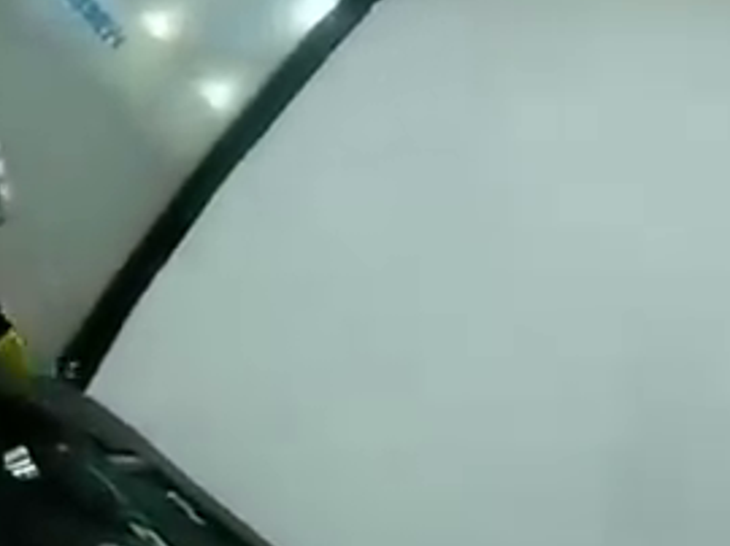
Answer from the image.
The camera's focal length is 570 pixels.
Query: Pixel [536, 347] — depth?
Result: about 67.6 centimeters
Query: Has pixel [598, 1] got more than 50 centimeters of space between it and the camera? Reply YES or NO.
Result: YES
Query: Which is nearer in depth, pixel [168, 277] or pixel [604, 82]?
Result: pixel [604, 82]
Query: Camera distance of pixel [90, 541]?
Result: about 22.4 centimeters
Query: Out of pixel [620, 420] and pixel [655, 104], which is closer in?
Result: pixel [620, 420]
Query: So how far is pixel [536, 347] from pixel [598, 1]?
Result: about 75.8 centimeters
